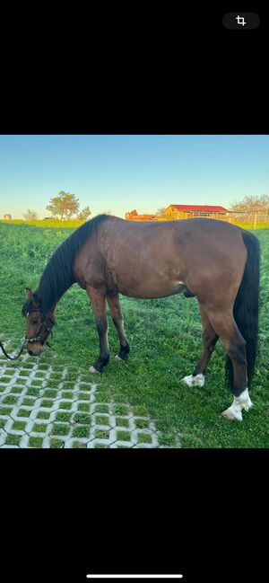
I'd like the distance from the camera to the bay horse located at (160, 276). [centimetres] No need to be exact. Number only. 346
